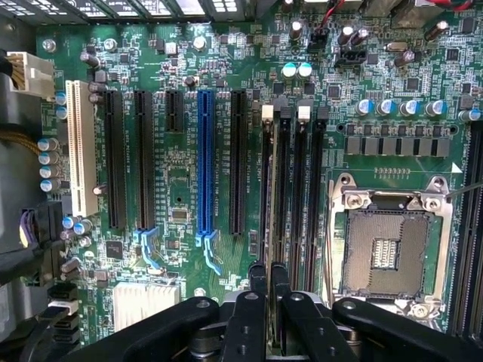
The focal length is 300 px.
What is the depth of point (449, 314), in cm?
19.1
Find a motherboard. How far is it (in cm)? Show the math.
Location: (210, 148)
Opposite edges: (45, 177), (474, 162)
Size in the image = sqrt((474 - 45)^2 + (177 - 162)^2) = 429 px
True size: about 27.1 cm
Distance from the camera = focal length * true size / size in the image = 300 * 27.1 / 429 = 19.0 cm
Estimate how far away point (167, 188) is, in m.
0.20
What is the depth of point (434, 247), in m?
0.19
